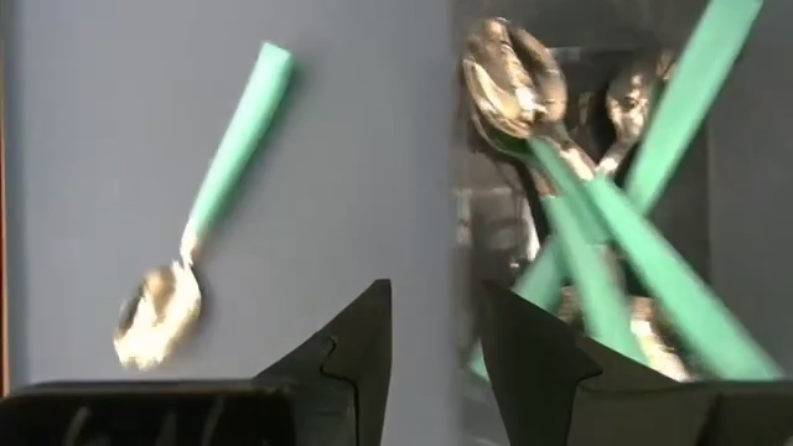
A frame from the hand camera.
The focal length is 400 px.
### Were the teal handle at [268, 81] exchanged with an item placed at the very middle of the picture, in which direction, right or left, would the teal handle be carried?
right

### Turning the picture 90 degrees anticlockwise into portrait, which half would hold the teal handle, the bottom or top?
bottom

